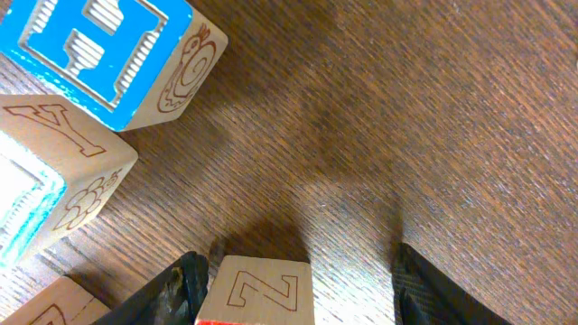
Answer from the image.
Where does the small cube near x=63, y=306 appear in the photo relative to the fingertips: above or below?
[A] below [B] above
[A] below

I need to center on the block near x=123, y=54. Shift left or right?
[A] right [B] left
[B] left

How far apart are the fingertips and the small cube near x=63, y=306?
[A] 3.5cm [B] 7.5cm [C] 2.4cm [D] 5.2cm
[B] 7.5cm

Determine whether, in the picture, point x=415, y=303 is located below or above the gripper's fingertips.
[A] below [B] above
[A] below

